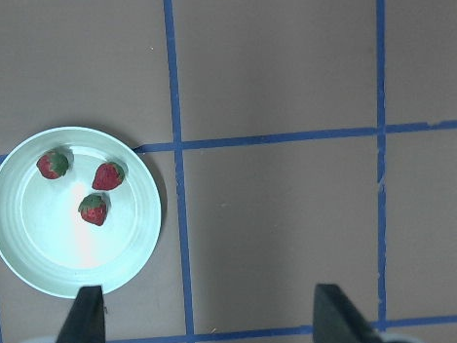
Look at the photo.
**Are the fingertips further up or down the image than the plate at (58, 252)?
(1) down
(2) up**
1

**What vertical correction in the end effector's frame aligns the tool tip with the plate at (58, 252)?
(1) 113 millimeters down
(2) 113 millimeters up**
1

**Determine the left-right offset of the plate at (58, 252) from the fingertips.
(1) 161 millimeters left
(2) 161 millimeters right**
1

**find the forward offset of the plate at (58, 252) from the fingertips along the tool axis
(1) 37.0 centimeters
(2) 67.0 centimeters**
1

